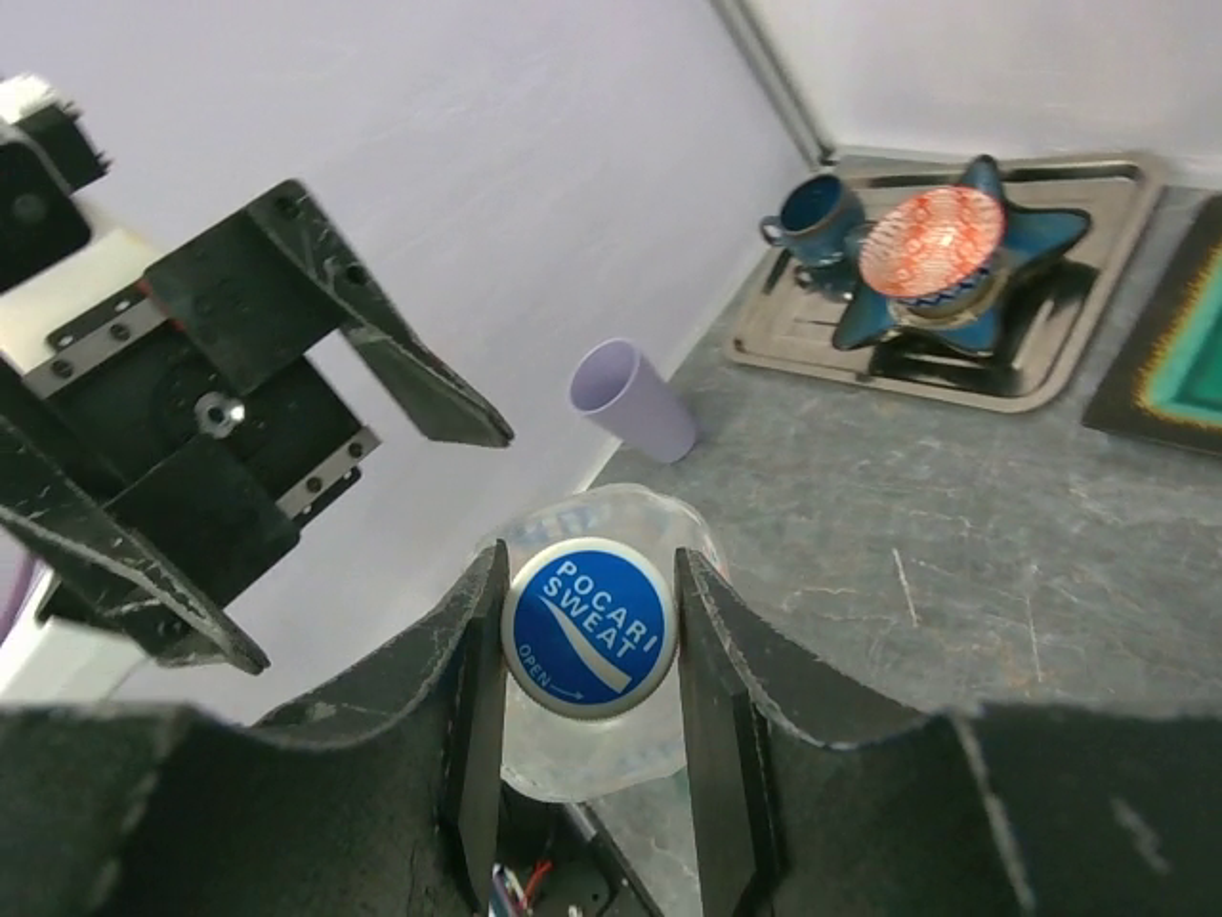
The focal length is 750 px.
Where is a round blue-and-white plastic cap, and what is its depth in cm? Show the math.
Location: (587, 619)
Opposite edges: (589, 537), (589, 719)
Size in the image = 719 - 537 = 182 px
True size ≈ 2.9 cm
Distance from the camera = focal length × true size / size in the image = 750 × 2.9 / 182 = 12.0 cm
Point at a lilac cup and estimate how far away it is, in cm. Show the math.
Location: (617, 390)
Opposite edges: (585, 356), (685, 456)
Size in the image = √((685 - 585)² + (456 - 356)²) = 141 px
True size ≈ 14.6 cm
Distance from the camera = focal length × true size / size in the image = 750 × 14.6 / 141 = 77.7 cm
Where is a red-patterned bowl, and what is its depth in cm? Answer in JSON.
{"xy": [927, 253], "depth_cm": 68.4}
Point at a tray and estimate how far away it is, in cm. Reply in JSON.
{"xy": [783, 329], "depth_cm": 78.5}
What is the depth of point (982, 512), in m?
0.56
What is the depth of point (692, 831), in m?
0.58
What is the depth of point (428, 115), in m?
0.68
